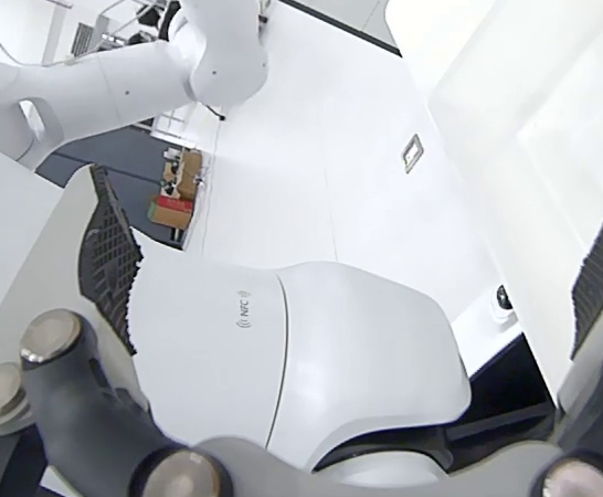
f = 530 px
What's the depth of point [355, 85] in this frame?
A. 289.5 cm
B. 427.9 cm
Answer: A. 289.5 cm
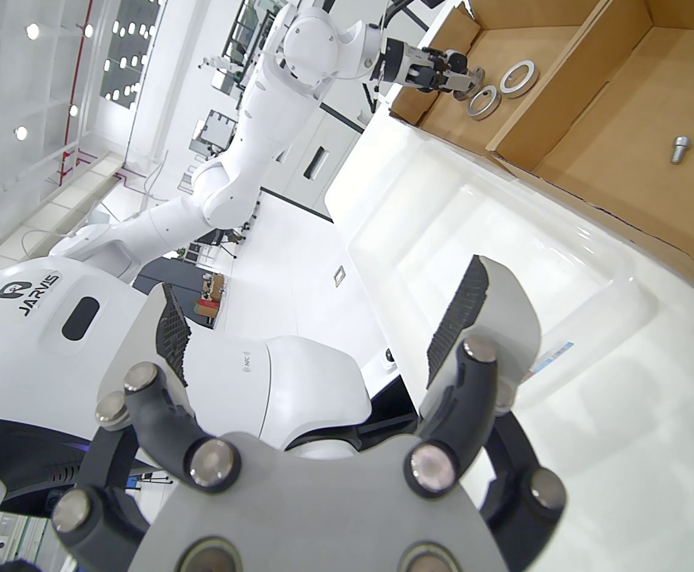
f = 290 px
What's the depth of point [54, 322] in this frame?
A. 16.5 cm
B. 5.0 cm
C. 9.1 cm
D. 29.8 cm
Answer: D. 29.8 cm
